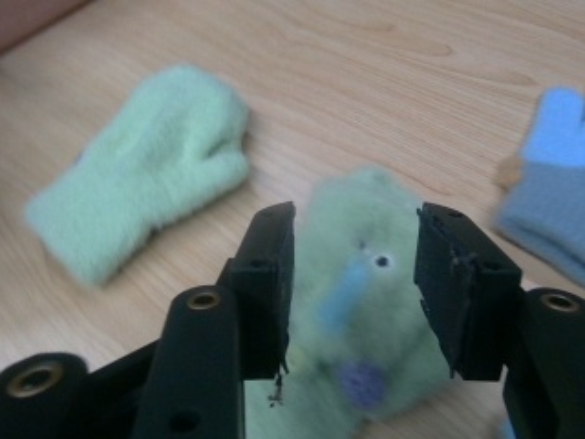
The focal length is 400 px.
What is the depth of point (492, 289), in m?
0.069
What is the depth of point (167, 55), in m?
0.254
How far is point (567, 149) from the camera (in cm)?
18.4
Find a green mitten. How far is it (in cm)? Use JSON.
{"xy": [163, 160], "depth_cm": 18.3}
